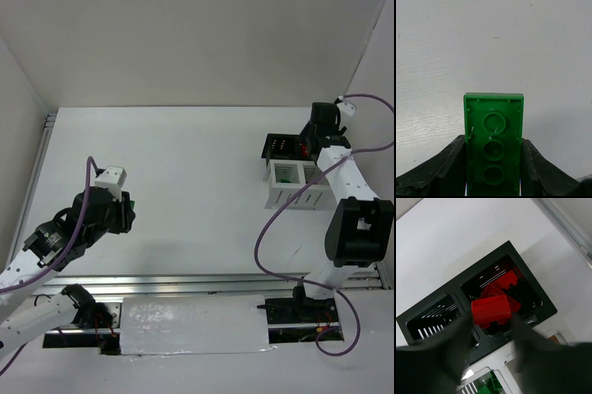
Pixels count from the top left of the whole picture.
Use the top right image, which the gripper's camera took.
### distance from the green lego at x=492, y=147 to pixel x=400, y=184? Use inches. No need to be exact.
I'd say 3 inches.

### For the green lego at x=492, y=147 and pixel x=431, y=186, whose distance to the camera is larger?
the green lego at x=492, y=147

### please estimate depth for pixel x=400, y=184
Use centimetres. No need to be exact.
Estimated at 7 centimetres.

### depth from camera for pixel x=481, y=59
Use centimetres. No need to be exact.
About 36 centimetres from the camera.

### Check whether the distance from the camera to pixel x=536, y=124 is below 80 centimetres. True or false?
true

